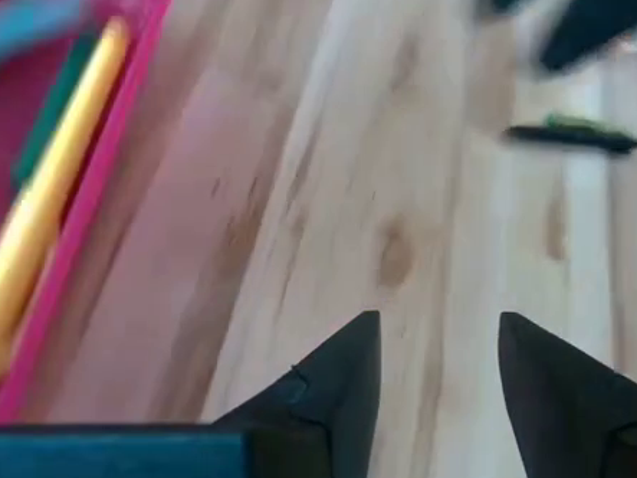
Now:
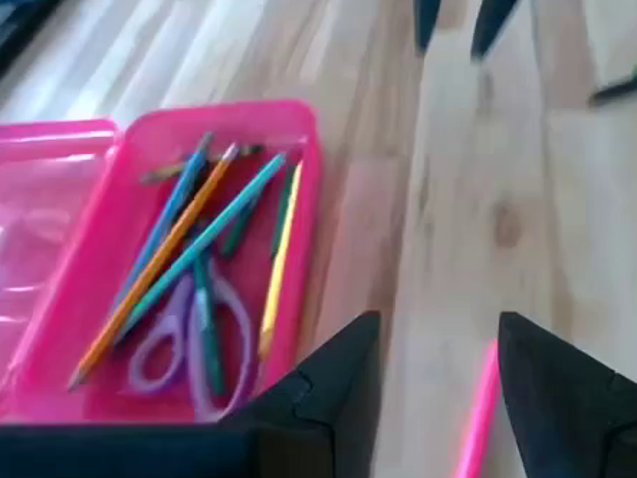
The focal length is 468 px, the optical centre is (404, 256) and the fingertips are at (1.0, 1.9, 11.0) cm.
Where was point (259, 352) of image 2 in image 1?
out of view
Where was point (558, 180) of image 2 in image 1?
[458, 219]
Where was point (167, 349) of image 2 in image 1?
out of view
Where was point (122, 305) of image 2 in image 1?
out of view
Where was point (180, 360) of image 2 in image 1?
out of view
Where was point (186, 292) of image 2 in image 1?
out of view
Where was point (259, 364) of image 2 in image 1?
out of view
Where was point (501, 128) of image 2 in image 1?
[413, 120]
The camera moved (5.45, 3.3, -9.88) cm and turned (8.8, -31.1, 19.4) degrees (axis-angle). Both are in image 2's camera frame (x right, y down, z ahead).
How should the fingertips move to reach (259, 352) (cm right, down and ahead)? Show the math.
Same point in image 1: out of view, so can't triangulate
Estimated depth ≈ 26.2 cm
Right of the camera = (x - centre x) * depth / focal length = (259 - 404) * 26.2 / 468 = -8.1 cm
Down from the camera = (y - centre y) * depth / focal length = (352 - 256) * 26.2 / 468 = 5.4 cm
Offset = (right, down, depth) - fingertips = (-8.1, 5.4, 26.2) - (1.0, 1.9, 11.0) = (-9.1, 3.5, 15.2) cm
Would the fingertips close on that exact spot? no
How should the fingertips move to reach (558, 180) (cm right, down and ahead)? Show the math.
Same point in image 1: (458, 219)
Lens distortion: small
Without the rotation = (458, 219) rotated by (-8.8, 31.1, -19.4) degrees = (751, 221)
Parallax in x = 751 - 558 = 193 px
Pixels from centre = 751 - 404 = 347 px
Depth = (focal length * move right - pixels from centre * move ahead) / parallax = (468 * 5.45 - 347 * (-9.88)) / 193 = (2550.6 - (-3428.36)) / 193 = 5978.96 / 193 = 31.0 cm
Right of the camera = (x - centre x) * depth / focal length = (558 - 404) * 31.0 / 468 = 10.2 cm
Down from the camera = (y - centre y) * depth / focal length = (180 - 256) * 31.0 / 468 = -5.0 cm
Offset = (right, down, depth) - fingertips = (10.2, -5.0, 31.0) - (1.0, 1.9, 11.0) = (9.2, -6.9, 20.0) cm
Would the fingertips close on that exact spot? no
